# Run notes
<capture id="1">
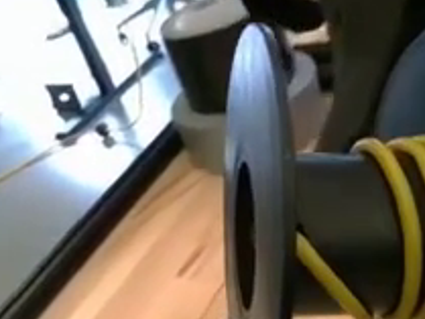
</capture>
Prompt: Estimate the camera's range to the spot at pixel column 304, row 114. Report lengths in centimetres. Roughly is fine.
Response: 58

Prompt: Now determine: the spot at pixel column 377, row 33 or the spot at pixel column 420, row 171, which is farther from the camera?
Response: spot at pixel column 377, row 33

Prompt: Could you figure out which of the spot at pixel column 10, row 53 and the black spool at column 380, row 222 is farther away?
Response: spot at pixel column 10, row 53

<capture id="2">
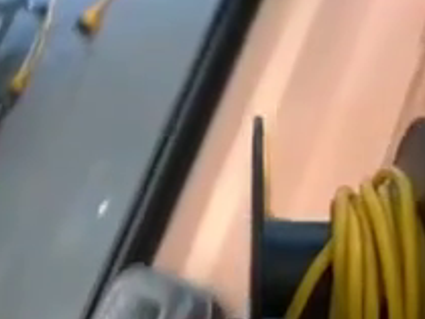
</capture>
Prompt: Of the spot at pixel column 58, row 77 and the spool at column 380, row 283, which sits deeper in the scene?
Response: spot at pixel column 58, row 77

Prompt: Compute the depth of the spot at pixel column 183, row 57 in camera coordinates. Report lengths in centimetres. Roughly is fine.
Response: 223

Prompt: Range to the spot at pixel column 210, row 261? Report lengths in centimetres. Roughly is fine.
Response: 38

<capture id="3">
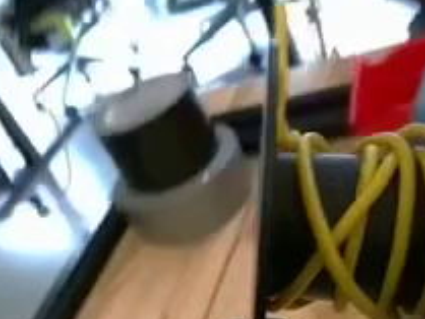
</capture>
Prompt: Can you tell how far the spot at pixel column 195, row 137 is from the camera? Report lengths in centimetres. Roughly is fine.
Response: 63

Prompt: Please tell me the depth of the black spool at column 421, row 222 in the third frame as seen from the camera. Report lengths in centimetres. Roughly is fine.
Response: 12

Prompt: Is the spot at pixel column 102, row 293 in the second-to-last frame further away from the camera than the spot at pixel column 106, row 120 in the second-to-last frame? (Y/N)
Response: N.

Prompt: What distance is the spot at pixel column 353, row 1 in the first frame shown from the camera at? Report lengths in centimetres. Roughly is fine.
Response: 20

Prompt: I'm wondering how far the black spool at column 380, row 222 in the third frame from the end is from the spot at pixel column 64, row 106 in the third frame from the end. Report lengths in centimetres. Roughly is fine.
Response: 300

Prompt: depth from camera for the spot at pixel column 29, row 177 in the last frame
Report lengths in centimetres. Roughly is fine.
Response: 318

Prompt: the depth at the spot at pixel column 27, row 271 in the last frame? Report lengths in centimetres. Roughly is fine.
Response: 249

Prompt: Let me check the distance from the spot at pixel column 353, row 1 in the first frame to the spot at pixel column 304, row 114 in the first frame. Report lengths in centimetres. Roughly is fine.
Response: 38

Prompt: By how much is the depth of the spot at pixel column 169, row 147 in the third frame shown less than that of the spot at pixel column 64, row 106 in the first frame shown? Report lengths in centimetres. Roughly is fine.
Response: 241

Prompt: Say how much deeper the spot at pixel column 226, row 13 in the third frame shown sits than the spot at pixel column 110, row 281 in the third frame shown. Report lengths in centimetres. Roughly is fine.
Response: 235

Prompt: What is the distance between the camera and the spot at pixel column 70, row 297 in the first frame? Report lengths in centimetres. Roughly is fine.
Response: 51

